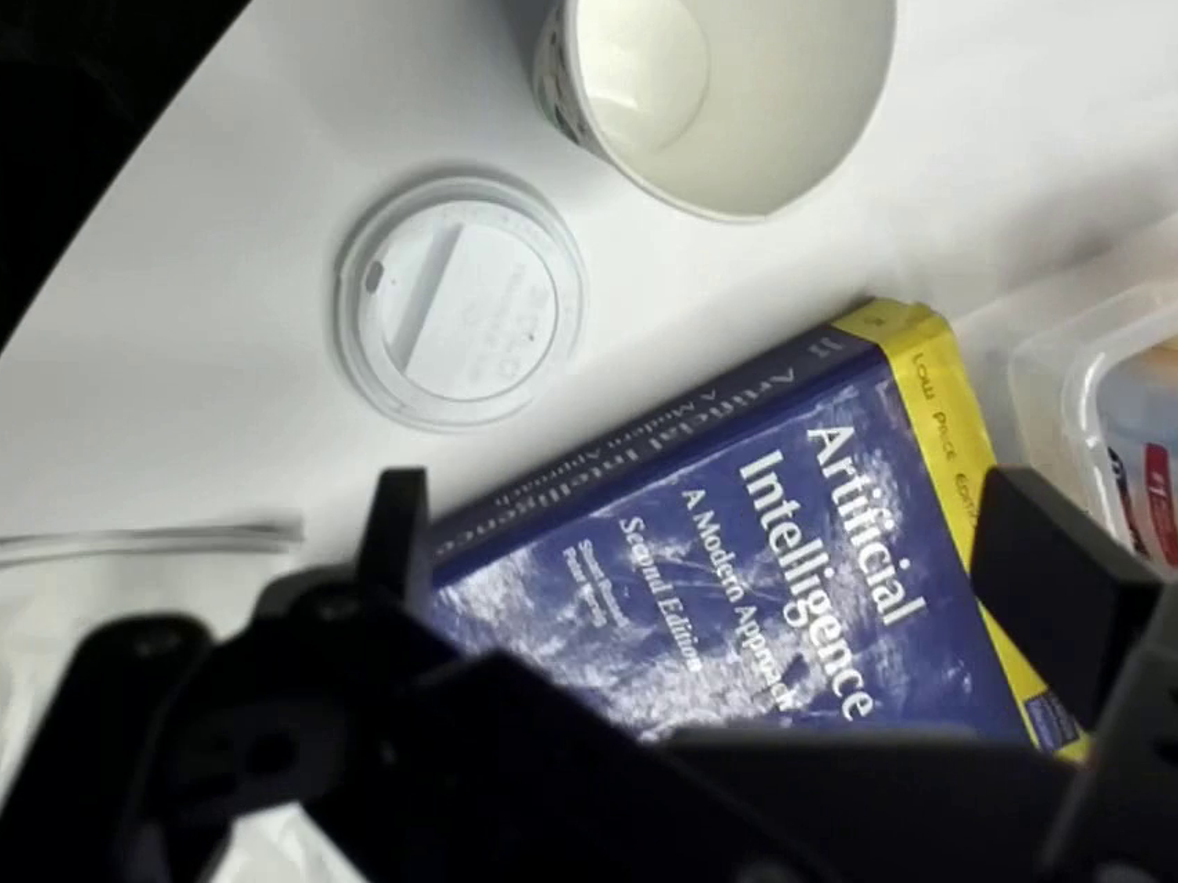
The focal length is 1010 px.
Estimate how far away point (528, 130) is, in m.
0.34
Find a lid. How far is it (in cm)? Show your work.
Pixel: (459, 270)
Edge pixels: (461, 176), (461, 427)
Size in pixels = 427 − 176 = 251 px
Physical size ≈ 8.7 cm
Distance = focal length × physical size ÷ size in pixels = 1010 × 8.7 ÷ 251 = 35.0 cm
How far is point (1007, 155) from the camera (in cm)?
36.7
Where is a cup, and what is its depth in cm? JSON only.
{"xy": [716, 38], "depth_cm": 32.6}
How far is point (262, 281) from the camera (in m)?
0.34
